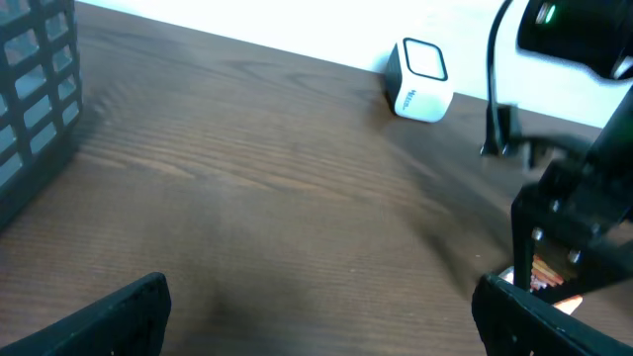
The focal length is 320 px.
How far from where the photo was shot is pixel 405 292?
0.276 meters

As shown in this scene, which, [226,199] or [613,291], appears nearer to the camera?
[226,199]

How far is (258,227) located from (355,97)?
311 millimetres

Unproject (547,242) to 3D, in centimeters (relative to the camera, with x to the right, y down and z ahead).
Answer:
(14.1, 3.9, 19.6)

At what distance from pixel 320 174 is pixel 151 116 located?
199 mm

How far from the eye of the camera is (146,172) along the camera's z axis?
0.970ft

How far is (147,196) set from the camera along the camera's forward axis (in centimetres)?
27.7

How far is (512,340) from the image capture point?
0.079 meters

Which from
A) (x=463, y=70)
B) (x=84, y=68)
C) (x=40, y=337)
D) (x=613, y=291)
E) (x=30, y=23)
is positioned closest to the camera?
(x=40, y=337)

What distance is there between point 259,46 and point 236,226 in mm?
393

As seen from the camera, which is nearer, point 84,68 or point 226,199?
point 226,199

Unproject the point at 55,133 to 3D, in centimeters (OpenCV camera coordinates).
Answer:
(-19.8, -3.5, 23.9)

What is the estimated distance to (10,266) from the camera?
0.209 meters

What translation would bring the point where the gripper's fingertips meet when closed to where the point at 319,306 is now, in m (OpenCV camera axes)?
(0.002, 0.064, 0.152)

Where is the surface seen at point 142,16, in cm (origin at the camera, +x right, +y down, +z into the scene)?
(-29.3, -27.1, 53.0)

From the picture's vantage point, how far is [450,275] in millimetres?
303

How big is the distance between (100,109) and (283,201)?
22.2cm

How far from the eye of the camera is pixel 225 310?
0.226 meters

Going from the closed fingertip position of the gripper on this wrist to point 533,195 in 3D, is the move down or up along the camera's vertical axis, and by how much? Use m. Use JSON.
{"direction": "up", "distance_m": 0.024}

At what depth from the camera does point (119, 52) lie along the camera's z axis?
429mm

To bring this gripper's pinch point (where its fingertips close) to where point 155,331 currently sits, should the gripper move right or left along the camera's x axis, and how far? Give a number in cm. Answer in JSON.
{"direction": "left", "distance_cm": 4.7}

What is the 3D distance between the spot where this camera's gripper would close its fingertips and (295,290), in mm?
166

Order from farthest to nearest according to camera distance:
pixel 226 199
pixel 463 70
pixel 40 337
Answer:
1. pixel 463 70
2. pixel 226 199
3. pixel 40 337

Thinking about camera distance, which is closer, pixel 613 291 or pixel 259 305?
pixel 259 305

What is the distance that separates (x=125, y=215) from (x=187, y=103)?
0.582 feet

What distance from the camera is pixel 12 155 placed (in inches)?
7.86
